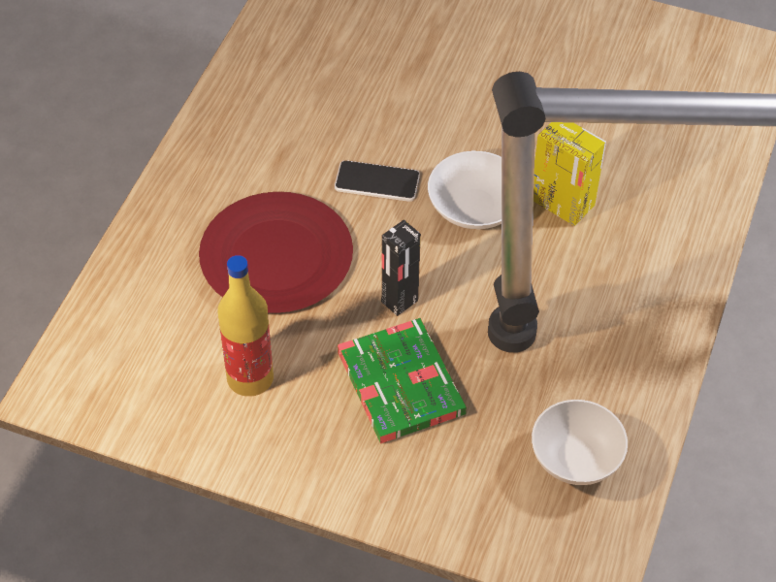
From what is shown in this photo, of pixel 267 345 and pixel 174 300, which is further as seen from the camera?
pixel 174 300

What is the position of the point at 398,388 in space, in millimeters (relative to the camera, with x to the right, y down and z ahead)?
(16, 156, 2520)

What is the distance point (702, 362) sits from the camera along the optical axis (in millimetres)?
2582

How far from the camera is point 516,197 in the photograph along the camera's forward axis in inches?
90.15

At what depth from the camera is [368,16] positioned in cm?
305.7

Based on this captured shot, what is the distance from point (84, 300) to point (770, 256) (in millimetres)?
1666

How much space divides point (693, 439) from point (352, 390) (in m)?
1.030

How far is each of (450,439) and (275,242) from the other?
0.488 meters

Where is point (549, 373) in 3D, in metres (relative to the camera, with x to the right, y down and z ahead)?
(0.262, 0.135, 2.566)

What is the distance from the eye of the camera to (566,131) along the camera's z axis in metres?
2.655

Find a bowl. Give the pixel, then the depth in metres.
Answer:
(579,441), 2.485 metres

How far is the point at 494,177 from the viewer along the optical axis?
279.5 centimetres

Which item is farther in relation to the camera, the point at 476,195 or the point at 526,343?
the point at 476,195

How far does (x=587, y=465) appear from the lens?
2.460 m

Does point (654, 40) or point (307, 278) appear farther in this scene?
point (654, 40)

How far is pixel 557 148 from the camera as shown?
8.660 ft

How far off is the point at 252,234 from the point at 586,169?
0.582 metres

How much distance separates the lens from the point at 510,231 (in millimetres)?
2358
